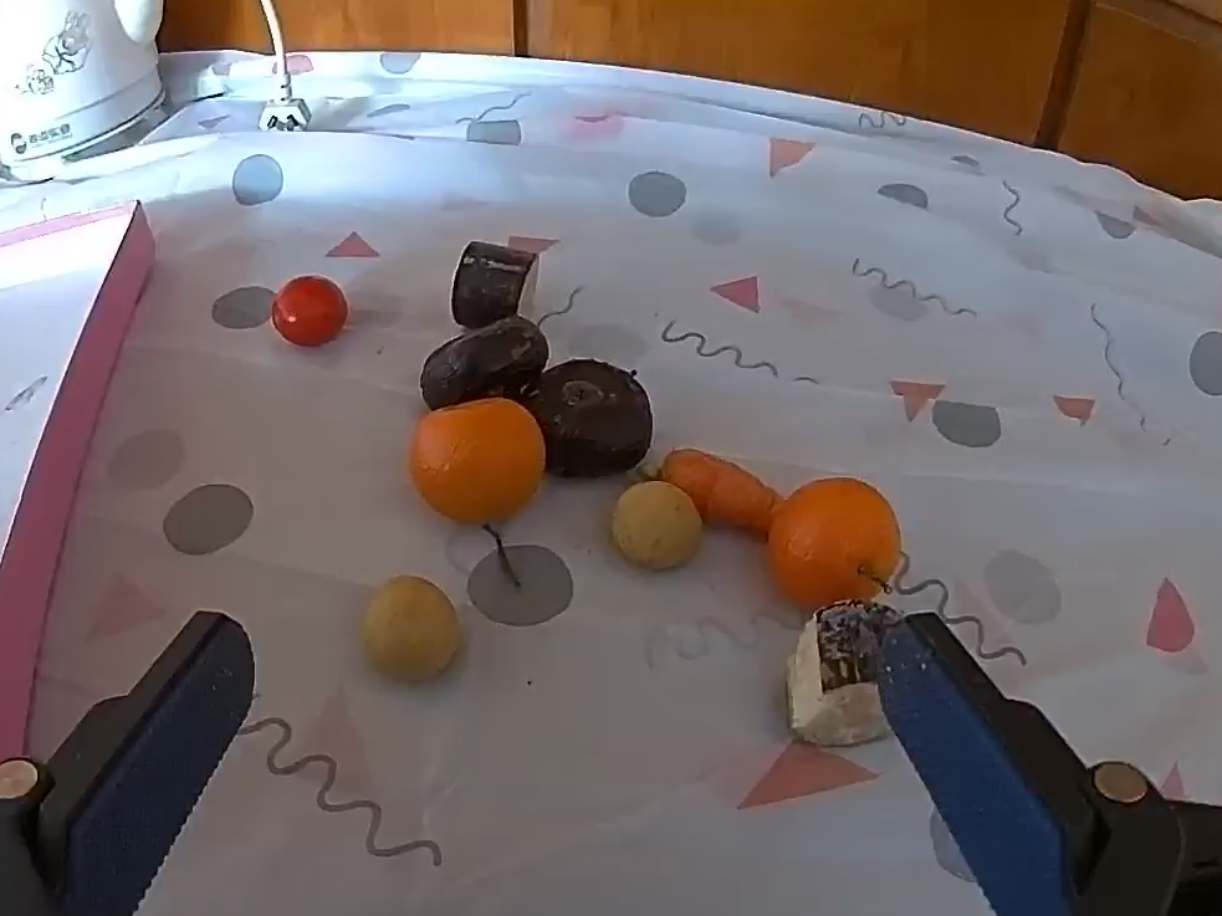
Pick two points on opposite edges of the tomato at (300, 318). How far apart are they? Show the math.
Actual span: about 3.1 cm
Edges: (279, 336), (338, 287)
Span in the image = sqrt((338 - 279)^2 + (336 - 287)^2) = 77 px
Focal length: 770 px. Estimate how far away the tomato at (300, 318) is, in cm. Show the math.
Distance = focal length * actual span / span in the image = 770 * 3.1 / 77 = 31.0 cm
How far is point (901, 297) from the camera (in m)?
0.35
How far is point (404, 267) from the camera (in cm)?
34.4
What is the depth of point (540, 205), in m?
0.39
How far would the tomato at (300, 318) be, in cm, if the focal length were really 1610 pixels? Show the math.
Distance = focal length * actual span / span in the image = 1610 * 3.1 / 77 = 64.8 cm
